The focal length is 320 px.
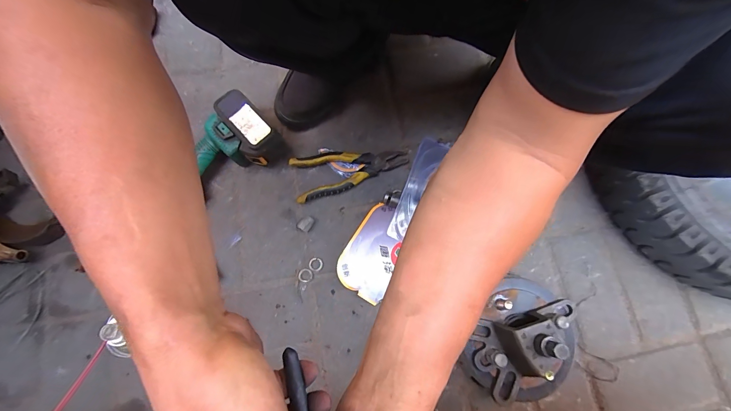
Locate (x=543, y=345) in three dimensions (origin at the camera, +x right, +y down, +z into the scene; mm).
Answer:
(211, 165, 384)

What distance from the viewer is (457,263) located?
0.231 meters

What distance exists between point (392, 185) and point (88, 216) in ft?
1.423

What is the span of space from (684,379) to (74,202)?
766 millimetres

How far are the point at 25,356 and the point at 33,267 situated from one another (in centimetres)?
12.8

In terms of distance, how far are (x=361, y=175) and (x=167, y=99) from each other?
347 millimetres

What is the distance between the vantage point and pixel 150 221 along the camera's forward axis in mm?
175

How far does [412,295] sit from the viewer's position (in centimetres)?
23.4

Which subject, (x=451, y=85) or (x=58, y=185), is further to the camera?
(x=451, y=85)

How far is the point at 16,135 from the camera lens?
168 millimetres

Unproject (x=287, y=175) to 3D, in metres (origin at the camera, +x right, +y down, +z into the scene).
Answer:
(-0.132, -0.051, 0.550)

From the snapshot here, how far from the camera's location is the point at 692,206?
45.2cm

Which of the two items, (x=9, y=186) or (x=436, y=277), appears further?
(x=9, y=186)

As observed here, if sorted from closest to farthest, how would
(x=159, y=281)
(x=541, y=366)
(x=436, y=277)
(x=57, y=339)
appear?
(x=159, y=281) < (x=436, y=277) < (x=541, y=366) < (x=57, y=339)

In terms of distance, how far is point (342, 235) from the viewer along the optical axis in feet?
1.749

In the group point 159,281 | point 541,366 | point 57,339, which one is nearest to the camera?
point 159,281

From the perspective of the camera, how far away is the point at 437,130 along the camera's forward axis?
0.577m

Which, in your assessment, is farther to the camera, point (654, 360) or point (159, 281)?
point (654, 360)

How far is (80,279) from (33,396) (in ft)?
0.547

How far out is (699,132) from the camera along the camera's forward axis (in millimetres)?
206

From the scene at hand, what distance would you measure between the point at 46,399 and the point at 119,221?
51.6cm

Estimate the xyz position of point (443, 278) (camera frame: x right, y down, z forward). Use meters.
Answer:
(0.056, 0.052, 0.231)

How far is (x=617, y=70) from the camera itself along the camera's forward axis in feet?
0.579
